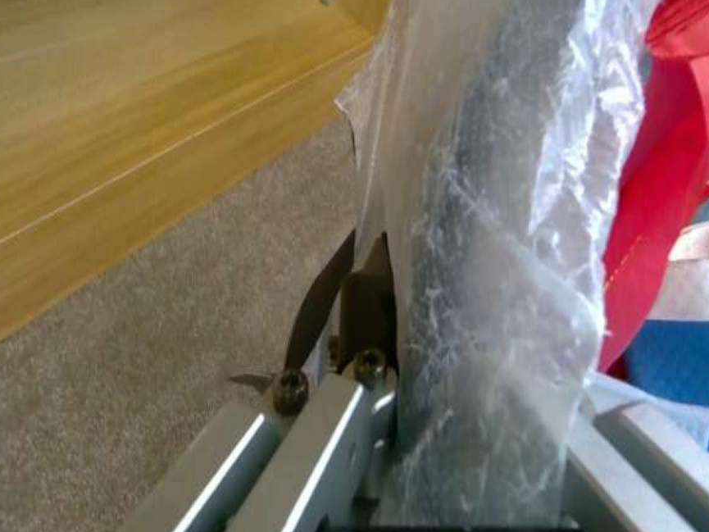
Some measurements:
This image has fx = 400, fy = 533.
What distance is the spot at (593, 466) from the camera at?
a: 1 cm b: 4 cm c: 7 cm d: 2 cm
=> c
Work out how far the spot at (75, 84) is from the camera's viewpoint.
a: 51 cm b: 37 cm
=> b
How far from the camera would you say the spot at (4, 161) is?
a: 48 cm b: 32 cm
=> b
